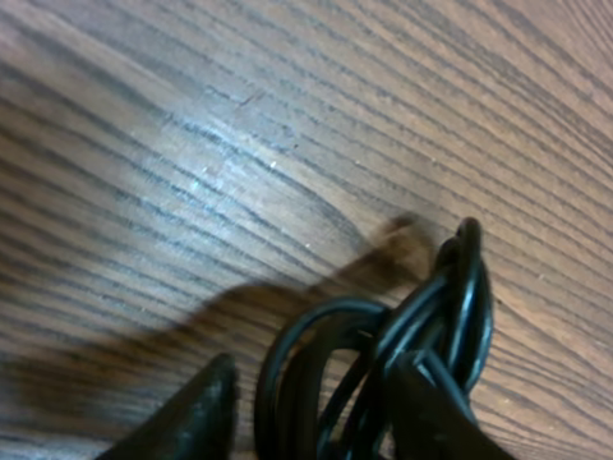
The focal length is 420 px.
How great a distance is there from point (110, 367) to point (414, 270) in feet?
0.322

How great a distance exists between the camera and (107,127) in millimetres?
99

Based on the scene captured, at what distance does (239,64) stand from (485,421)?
0.543 feet

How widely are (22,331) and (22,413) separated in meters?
0.019

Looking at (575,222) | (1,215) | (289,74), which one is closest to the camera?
(1,215)

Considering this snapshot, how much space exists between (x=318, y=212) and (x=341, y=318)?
32mm

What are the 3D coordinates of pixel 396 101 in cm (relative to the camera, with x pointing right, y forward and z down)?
(3.0, 13.6, -4.2)

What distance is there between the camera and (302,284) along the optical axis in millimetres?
126

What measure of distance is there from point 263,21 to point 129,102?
4.3 centimetres

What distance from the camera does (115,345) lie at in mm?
103

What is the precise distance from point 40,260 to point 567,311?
20.9cm

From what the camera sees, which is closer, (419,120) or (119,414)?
(119,414)

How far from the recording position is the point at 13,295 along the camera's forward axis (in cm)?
9.3

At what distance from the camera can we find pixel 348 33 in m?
0.126

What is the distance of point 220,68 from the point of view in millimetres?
110

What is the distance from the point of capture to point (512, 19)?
0.521 feet

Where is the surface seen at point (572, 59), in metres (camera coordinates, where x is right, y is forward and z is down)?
(0.117, 0.178, -0.075)

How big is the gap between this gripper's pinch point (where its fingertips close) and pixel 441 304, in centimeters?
4.3

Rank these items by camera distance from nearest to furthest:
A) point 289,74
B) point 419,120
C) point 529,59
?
1. point 289,74
2. point 419,120
3. point 529,59

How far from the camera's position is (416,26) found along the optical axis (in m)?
0.138

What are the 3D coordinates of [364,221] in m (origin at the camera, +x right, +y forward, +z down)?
(0.019, 0.134, -0.003)

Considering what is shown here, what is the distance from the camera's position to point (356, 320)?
12.3 centimetres

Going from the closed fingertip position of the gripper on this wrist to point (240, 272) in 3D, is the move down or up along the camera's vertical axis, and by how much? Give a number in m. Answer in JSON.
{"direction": "up", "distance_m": 0.022}

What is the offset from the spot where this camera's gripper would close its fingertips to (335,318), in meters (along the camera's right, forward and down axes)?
(0.007, 0.029, -0.007)

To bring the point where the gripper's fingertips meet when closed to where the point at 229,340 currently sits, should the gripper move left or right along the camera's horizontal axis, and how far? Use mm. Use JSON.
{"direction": "left", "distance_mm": 23}

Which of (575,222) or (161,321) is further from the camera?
(575,222)
